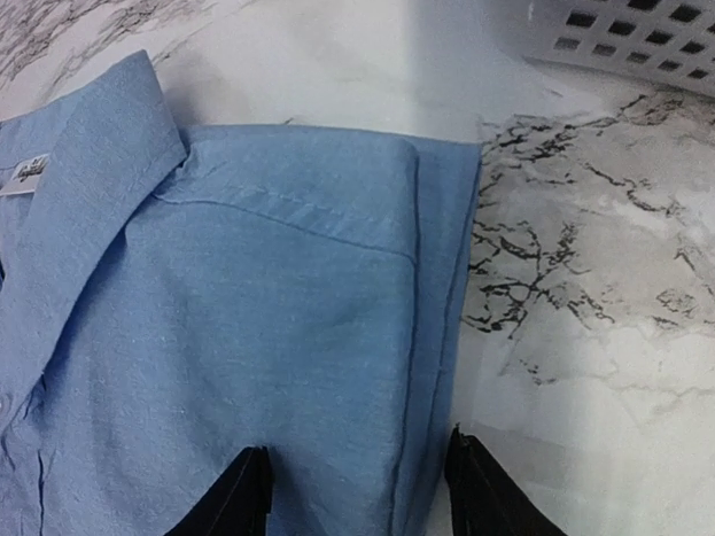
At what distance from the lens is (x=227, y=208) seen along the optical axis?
0.089 m

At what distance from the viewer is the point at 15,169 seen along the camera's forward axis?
0.118 metres

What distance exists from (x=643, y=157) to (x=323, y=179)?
94mm

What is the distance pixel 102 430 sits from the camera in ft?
0.286

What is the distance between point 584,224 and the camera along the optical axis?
97 millimetres

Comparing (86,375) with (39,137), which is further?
(39,137)

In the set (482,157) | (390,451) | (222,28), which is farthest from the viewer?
(222,28)

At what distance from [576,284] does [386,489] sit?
0.071m

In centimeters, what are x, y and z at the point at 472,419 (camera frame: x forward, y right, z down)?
(9.7, 3.1, 4.0)

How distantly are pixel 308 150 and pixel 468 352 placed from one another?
65 mm

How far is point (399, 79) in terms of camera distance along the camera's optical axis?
0.113 metres

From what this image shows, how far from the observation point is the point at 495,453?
3.72 inches

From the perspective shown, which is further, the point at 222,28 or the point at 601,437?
the point at 222,28

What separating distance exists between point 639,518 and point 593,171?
4.14 inches

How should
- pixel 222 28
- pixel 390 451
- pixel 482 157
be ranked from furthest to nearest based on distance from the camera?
1. pixel 222 28
2. pixel 482 157
3. pixel 390 451

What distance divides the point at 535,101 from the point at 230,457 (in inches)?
5.03

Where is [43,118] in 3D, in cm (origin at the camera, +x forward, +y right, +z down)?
(12.1, -13.2, -6.3)

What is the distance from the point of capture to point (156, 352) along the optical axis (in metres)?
0.087

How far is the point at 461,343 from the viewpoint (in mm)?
101

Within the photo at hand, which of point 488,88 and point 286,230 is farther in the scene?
point 488,88

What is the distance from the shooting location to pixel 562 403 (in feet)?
0.303

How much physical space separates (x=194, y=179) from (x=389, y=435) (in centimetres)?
7.7

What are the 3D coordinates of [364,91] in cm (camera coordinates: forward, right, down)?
(11.5, 0.2, -5.5)
